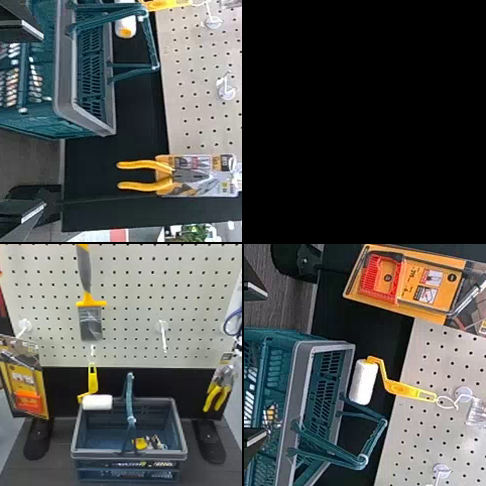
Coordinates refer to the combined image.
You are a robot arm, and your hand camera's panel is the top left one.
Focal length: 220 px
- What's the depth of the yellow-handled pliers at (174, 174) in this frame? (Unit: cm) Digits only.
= 36.3
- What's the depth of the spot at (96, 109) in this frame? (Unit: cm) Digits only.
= 51.4
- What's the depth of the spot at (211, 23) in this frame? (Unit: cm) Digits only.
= 49.5
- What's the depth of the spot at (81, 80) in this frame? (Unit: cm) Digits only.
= 54.3
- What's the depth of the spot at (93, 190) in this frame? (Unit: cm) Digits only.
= 51.9
